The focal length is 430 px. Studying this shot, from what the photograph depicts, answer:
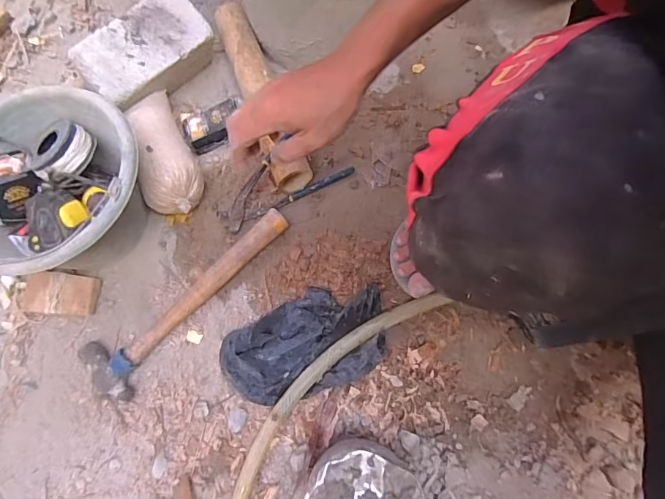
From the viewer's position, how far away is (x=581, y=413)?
55.4 cm

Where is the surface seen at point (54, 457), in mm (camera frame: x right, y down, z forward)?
(-365, 273, 537)

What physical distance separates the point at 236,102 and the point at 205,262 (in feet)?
0.879

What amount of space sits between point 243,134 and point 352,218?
0.904ft

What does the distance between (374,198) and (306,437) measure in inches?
13.80

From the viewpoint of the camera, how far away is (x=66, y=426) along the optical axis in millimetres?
549

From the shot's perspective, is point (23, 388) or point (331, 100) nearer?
point (331, 100)

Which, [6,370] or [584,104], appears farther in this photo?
[6,370]

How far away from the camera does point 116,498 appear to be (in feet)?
1.703

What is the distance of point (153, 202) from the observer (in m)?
0.599

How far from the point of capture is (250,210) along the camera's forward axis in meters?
0.641

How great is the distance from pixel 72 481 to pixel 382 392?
16.22 inches

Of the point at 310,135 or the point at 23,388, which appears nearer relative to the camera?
the point at 310,135

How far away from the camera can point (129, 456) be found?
0.533 m

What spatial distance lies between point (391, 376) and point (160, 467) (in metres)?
0.316

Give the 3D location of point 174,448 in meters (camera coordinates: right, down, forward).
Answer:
(-0.203, 0.254, 0.534)

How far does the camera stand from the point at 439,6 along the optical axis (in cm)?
36.0

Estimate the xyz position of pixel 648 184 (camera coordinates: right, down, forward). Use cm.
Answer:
(13.1, -2.7, 18.7)

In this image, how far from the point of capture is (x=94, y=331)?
1.938 feet

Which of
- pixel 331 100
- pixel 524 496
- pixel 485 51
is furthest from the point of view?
pixel 485 51

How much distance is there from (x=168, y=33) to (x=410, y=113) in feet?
1.293

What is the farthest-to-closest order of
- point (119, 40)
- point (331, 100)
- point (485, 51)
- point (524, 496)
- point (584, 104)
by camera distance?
1. point (485, 51)
2. point (119, 40)
3. point (524, 496)
4. point (331, 100)
5. point (584, 104)

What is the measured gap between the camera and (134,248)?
62.8 centimetres
